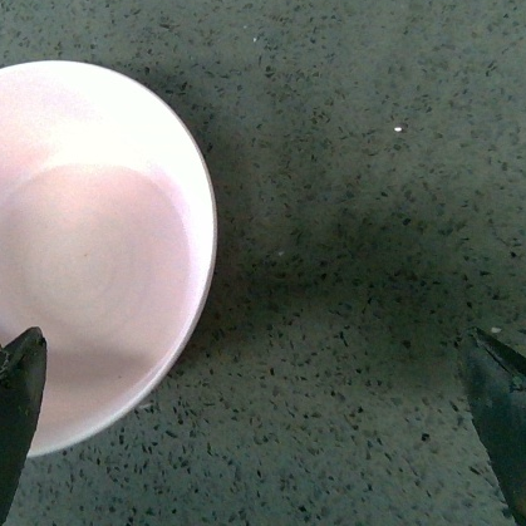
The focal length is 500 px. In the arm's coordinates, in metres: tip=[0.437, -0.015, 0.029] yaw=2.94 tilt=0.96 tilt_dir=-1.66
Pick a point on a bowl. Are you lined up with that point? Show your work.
Bowl: pixel (24, 244)
Where the gripper would land, going straight down: (266, 387)
Gap right in the picture ~ -0.088 m
Gap up in the picture ~ 0.050 m
Picture right, in the arm's axes = (cos(yaw), sin(yaw)) = (cos(2.94), sin(2.94)) = (-0.980, 0.200)
Picture up, in the arm's axes = (-sin(yaw), cos(yaw)) = (-0.200, -0.980)
Move = gap right * picture right + gap up * picture up = -0.088 * (-0.980, 0.200) + 0.050 * (-0.200, -0.980) = (0.076, -0.067) m
Target = tip + move = (0.437, -0.015) + (0.076, -0.067) = (0.513, -0.082) m
Distance to move = sqrt(0.076**2 + (-0.067)**2) = 0.101 m
Lined up (within 0.02 m)? 0.101 >= 0.02, so no
